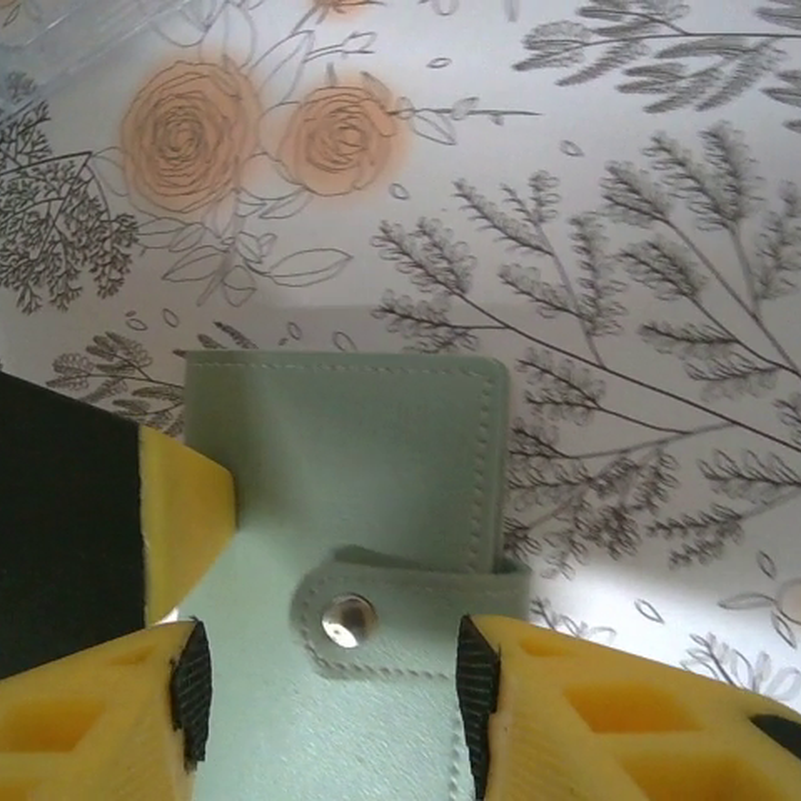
Query: Quick one: depth of the card holder at (356, 434)? Answer in centimeters.
Result: 13.2
Query: Could you work out how far sideways the hand needs to shift to line up with the card holder at (356, 434)? Answer in centimeters. Use signs: + is right.
Result: +0.5
